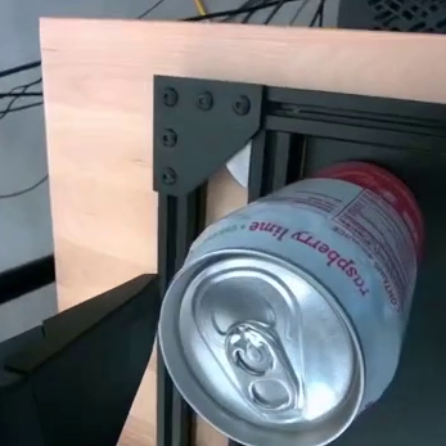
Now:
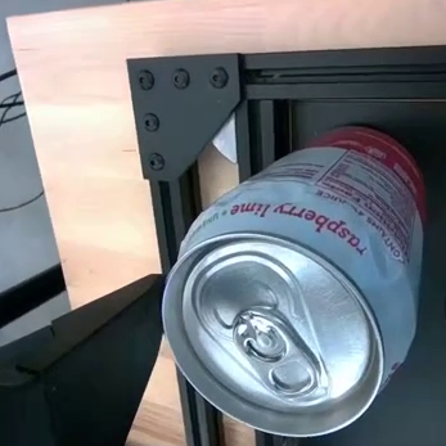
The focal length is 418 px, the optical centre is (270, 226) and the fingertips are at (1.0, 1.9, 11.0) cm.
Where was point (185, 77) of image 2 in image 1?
[209, 100]
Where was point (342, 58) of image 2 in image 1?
[362, 103]
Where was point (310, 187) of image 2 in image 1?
[327, 220]
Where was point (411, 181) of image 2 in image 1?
[415, 230]
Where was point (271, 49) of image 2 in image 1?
[295, 85]
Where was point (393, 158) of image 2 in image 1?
[403, 204]
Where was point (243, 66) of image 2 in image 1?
[266, 97]
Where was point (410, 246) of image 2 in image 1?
[406, 293]
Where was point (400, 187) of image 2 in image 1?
[405, 235]
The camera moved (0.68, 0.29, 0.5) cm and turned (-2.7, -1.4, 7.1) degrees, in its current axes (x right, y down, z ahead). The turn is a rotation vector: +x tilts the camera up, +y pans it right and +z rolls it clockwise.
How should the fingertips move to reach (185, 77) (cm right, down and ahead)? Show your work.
Same point in image 1: (209, 100)
Lens distortion: small
With the camera's turn undone = (209, 100) rotated by (2.7, 1.4, -7.1) degrees = (202, 87)
Disparity in x = 202 - 185 = 17 px
Pixels from centre = 202 - 270 = -68 px
Depth = (focal length * move right - pixels from centre * move ahead) / disparity = (418 * 0.68 - (-68) * 0.5) / 17 = (284.24 - (-34)) / 17 = 318.24 / 17 = 18.7 cm
Right of the camera = (x - centre x) * depth / focal length = (185 - 270) * 18.7 / 418 = -3.8 cm
Down from the camera = (y - centre y) * depth / focal length = (77 - 226) * 18.7 / 418 = -6.7 cm
From the fingertips = (right, down, depth) - fingertips = (-3.8, -6.7, 18.7) - (1.0, 1.9, 11.0) = (-4.8, -8.6, 7.7) cm
Between the fingers? no
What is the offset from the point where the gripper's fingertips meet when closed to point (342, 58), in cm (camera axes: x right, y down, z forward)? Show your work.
Same point in image 1: (362, 103)
Lens distortion: small
With the camera's turn undone = (362, 103) rotated by (2.7, 1.4, -7.1) degrees = (357, 69)
Disparity in x = 357 - 342 = 15 px
Pixels from centre = 357 - 270 = 87 px
Depth = (focal length * move right - pixels from centre * move ahead) / disparity = (418 * 0.68 - 87 * 0.5) / 15 = (284.24 - 43.5) / 15 = 240.74 / 15 = 16.0 cm
Right of the camera = (x - centre x) * depth / focal length = (342 - 270) * 16.0 / 418 = 2.8 cm
Down from the camera = (y - centre y) * depth / focal length = (58 - 226) * 16.0 / 418 = -6.4 cm
From the fingertips = (right, down, depth) - fingertips = (2.8, -6.4, 16.0) - (1.0, 1.9, 11.0) = (1.8, -8.3, 5.0) cm
Between the fingers? no
